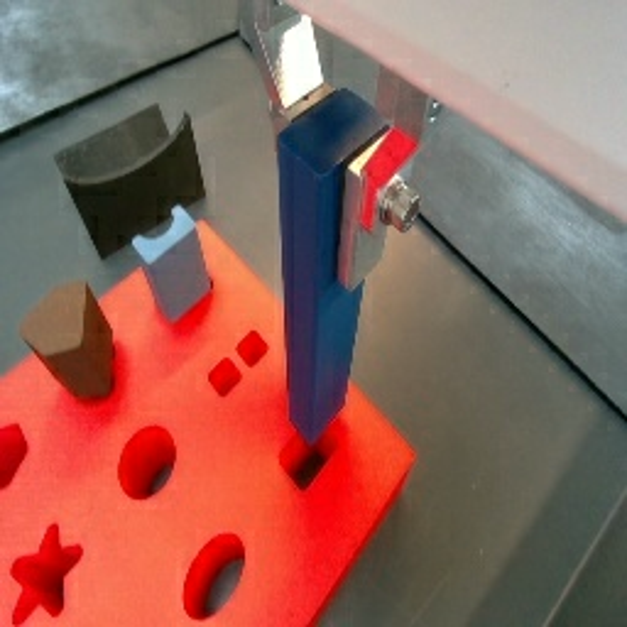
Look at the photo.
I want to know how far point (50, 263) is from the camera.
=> It's 0.384 meters away.
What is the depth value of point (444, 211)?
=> I'd estimate 0.386 meters.
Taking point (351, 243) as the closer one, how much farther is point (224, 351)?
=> Approximately 0.146 meters.
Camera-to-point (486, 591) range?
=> Depth: 0.247 meters.
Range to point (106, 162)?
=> 0.428 meters, roughly.
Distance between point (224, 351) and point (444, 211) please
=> ~0.248 meters
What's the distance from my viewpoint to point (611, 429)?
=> Close to 0.296 meters.
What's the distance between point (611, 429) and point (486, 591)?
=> Around 0.147 meters, point to point.
